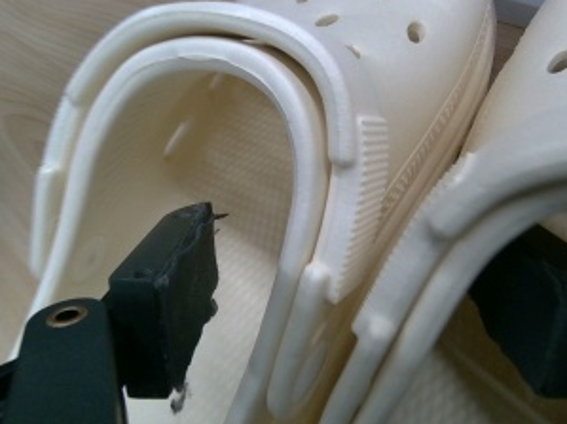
The estimated depth of the spot at (x=156, y=347) from the camera is 0.071 metres.
Of the spot at (x=29, y=307) and the spot at (x=361, y=347), the one with the larger depth is the spot at (x=29, y=307).
The camera is separated from the spot at (x=406, y=97) by 0.107 metres.
The spot at (x=361, y=347) lies at a distance from the spot at (x=406, y=97) of about 0.067 metres.
